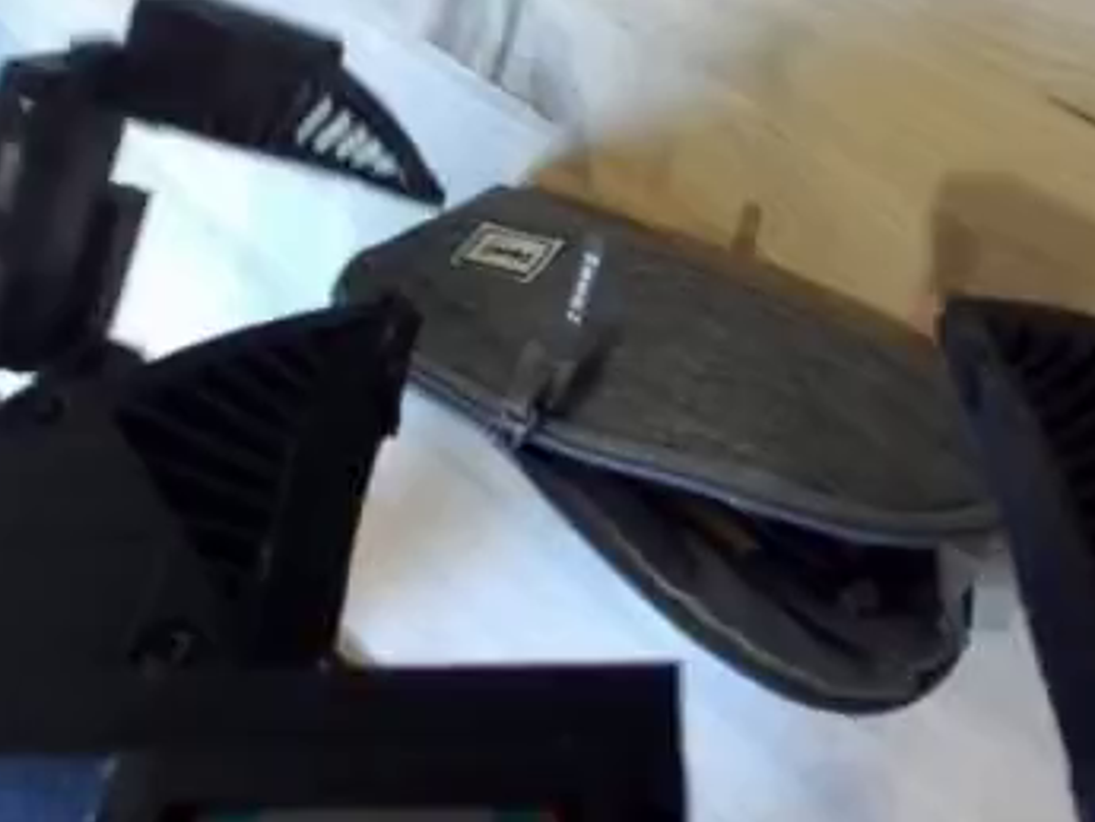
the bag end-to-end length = 22.3 cm
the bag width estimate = 10.4 cm
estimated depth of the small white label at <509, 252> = 40.0 cm
